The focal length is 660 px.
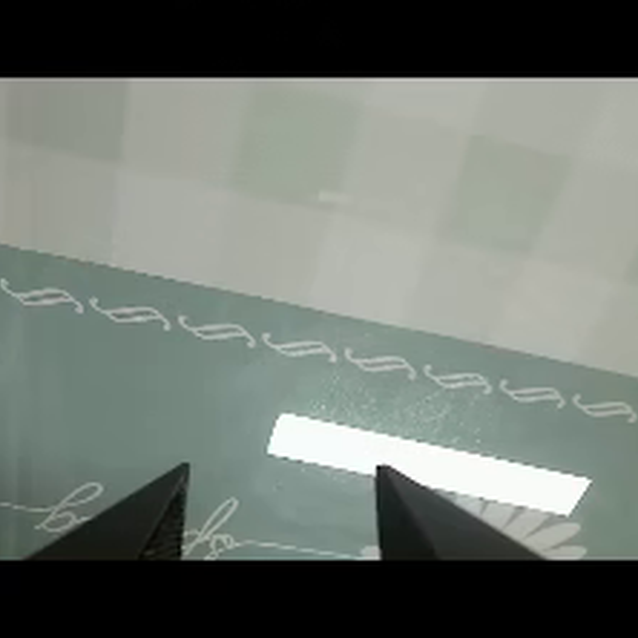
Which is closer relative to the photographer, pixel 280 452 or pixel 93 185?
pixel 93 185

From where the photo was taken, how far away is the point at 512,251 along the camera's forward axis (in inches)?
10.67

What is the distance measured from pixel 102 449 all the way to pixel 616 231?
241 millimetres

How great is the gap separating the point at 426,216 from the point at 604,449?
0.15 meters

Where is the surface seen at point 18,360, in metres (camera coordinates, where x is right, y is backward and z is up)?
(-0.130, -0.277, -0.018)

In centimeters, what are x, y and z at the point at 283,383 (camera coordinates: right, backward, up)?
(-1.6, -29.3, -2.9)

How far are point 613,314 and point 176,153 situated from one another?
191mm

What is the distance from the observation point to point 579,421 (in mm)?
312

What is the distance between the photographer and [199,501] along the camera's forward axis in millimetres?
321

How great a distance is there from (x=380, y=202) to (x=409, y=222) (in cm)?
1.4

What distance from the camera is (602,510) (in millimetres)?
338

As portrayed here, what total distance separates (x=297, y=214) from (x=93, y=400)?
12.5 centimetres

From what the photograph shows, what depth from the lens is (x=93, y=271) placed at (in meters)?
0.26

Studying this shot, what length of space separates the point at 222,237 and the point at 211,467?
117mm

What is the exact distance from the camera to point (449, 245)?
26.8cm

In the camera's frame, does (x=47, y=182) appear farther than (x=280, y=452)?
No

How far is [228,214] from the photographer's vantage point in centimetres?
25.5

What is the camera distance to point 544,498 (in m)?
0.33

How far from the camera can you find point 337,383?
0.29 meters

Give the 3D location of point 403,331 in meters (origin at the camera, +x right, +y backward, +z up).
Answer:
(0.036, -0.285, -0.006)
